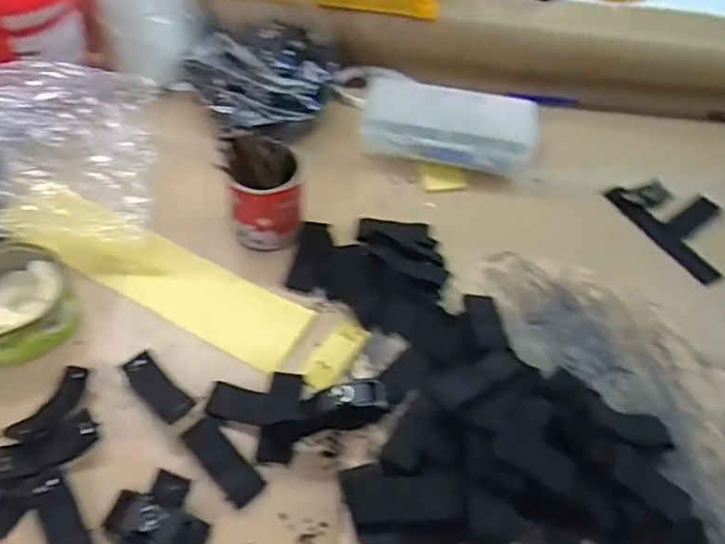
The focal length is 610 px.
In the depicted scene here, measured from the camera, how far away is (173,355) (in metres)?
0.450

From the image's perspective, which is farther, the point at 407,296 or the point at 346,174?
the point at 346,174

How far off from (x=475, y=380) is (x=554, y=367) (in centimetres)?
8.2

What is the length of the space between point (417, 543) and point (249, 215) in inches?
10.95

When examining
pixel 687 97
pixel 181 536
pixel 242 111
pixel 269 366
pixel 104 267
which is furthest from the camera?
pixel 687 97

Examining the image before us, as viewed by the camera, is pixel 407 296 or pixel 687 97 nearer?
pixel 407 296

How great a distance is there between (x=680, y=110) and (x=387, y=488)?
625 mm

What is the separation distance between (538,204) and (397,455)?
1.039 ft

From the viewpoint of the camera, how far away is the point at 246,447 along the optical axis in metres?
0.407

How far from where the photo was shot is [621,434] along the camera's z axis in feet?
1.318

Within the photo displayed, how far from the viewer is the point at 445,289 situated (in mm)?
484

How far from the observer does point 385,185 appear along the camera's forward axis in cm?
60.0

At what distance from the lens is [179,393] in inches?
16.86

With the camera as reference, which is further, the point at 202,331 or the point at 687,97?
the point at 687,97

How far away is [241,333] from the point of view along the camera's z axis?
1.552 ft

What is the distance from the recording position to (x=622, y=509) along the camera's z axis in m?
0.369

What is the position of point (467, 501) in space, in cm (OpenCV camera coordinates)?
(6.2, 13.5, 36.2)

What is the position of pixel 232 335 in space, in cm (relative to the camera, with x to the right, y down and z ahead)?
(-10.2, 4.9, 47.1)

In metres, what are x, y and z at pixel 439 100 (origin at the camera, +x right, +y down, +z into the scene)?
(0.077, -0.173, 0.620)

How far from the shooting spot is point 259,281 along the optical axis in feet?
1.685

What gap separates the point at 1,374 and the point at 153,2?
0.382 meters

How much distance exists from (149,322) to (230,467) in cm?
14.1

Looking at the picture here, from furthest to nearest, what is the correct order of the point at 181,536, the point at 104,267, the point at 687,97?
1. the point at 687,97
2. the point at 104,267
3. the point at 181,536
